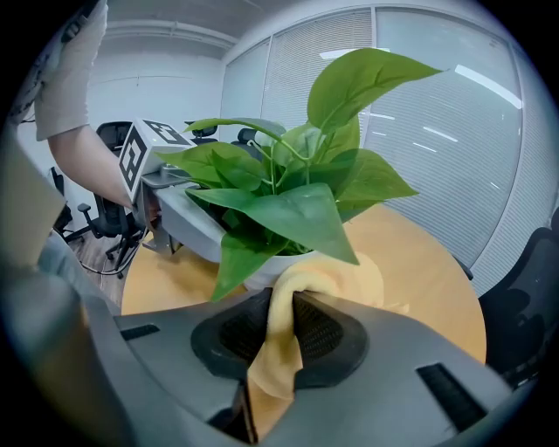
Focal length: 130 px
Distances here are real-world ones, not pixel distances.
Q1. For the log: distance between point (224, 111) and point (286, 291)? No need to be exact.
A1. I'd say 257 cm.

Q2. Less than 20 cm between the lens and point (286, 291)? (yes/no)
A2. yes

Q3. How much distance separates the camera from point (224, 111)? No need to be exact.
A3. Roughly 164 cm.

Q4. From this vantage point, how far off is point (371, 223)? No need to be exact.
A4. That's 42 cm.

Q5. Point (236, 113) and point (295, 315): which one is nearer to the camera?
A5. Point (295, 315), it seems.

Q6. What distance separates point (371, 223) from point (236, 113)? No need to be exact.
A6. ~207 cm

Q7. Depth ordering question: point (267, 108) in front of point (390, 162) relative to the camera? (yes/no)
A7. no

